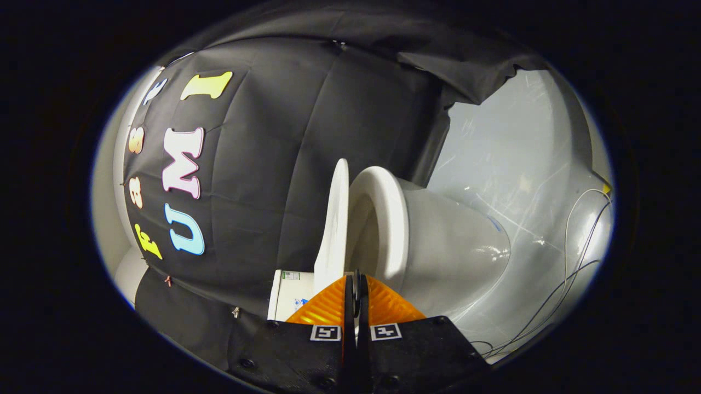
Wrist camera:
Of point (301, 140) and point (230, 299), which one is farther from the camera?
point (230, 299)

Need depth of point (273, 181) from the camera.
~624 mm

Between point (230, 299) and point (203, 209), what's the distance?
~779 mm

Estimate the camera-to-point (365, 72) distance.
~510 mm

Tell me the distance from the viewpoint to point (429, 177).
~710 mm

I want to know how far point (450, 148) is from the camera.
~614 mm

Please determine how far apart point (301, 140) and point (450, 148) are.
~574 mm

